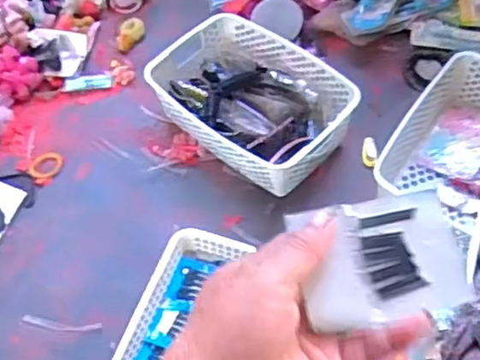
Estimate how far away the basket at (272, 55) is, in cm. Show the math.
Opposite edges: (173, 42), (332, 152)
Real span ≈ 30.1 cm
Span in the image = √((332 - 173)² + (152 - 42)²) = 193 px
Focal length ≈ 630 px
Depth = focal length · real span / span in the image = 630 · 30.1 / 193 = 98.3 cm
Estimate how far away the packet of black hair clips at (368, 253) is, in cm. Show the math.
Opposite edges: (302, 293), (463, 256)
Real span ≈ 8.5 cm
Span in the image = √((463 - 302)² + (293 - 256)²) = 165 px
Depth = focal length · real span / span in the image = 630 · 8.5 / 165 = 32.5 cm
